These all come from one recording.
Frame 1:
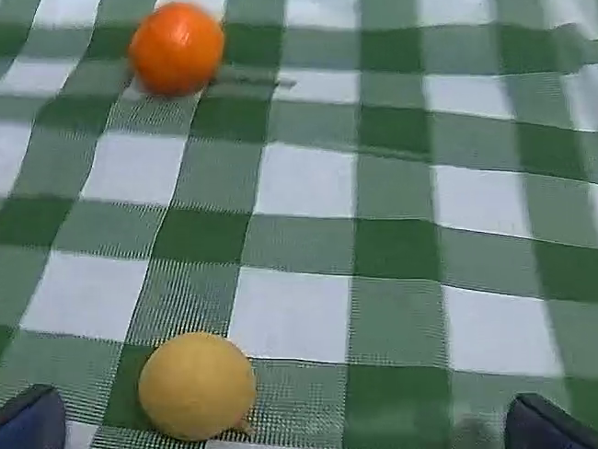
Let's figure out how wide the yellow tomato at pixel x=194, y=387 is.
29 millimetres
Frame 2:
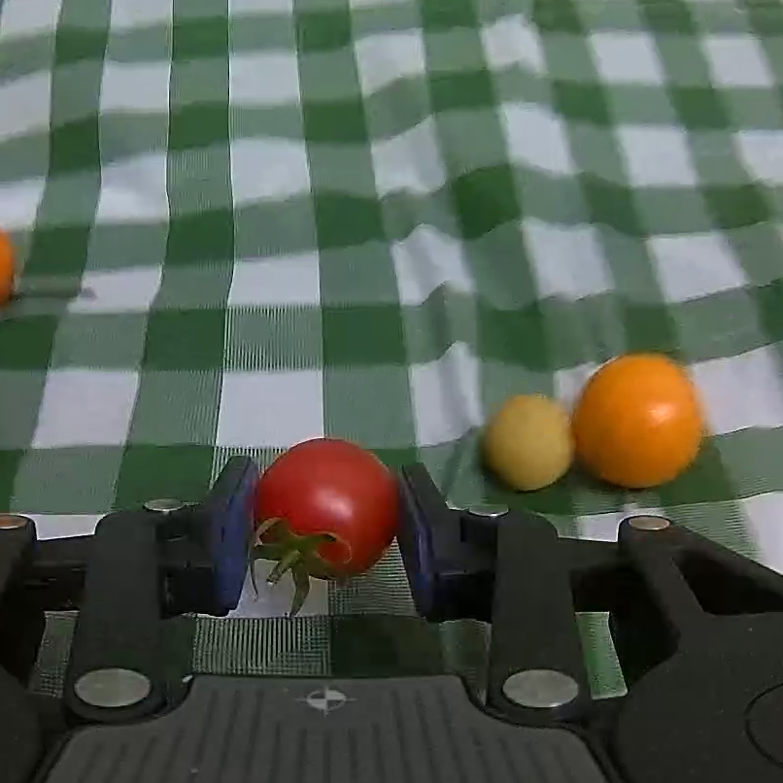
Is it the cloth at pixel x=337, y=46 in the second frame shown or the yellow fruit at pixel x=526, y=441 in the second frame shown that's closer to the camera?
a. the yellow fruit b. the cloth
a.
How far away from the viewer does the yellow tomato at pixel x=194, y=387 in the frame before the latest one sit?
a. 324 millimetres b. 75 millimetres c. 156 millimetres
c.
